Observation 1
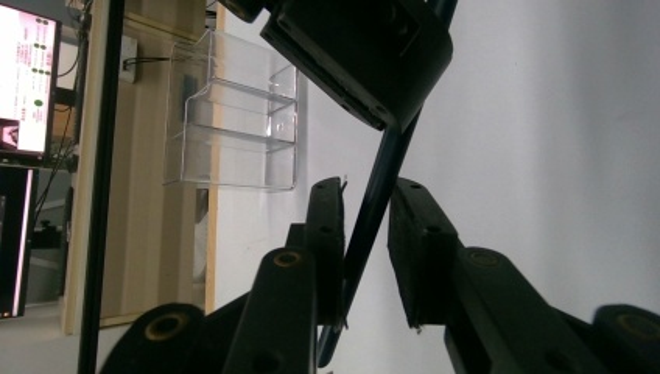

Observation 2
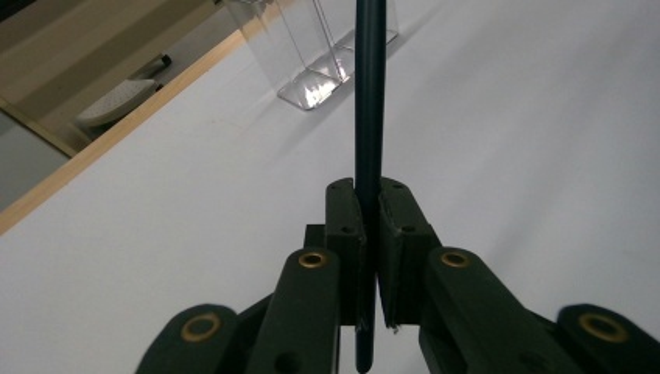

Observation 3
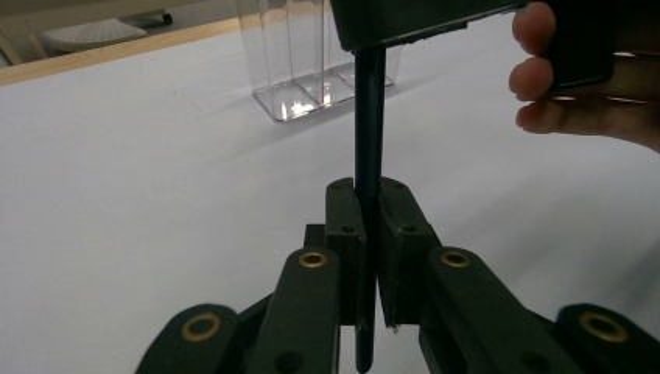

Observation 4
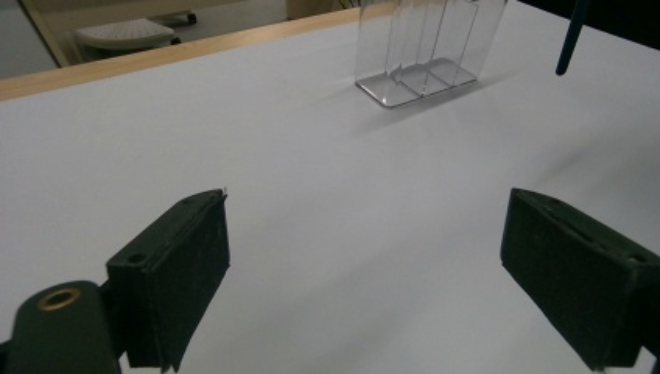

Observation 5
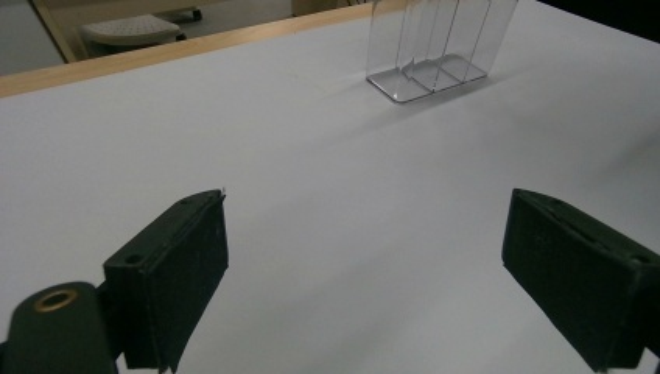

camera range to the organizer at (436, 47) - 28.6 cm
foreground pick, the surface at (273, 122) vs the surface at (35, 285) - the surface at (35, 285)
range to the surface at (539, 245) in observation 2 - 17.1 cm
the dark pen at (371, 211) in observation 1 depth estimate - 8.0 cm
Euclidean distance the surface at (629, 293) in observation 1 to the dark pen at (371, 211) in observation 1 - 11.7 cm
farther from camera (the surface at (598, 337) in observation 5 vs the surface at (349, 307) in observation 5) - the surface at (349, 307) in observation 5
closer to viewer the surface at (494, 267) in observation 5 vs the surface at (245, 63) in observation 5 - the surface at (494, 267) in observation 5
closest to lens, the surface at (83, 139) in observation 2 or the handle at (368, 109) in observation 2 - the handle at (368, 109) in observation 2
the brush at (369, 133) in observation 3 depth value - 7.5 cm
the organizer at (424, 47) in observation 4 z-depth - 28.2 cm
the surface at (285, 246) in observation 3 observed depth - 19.4 cm
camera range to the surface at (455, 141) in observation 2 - 22.8 cm
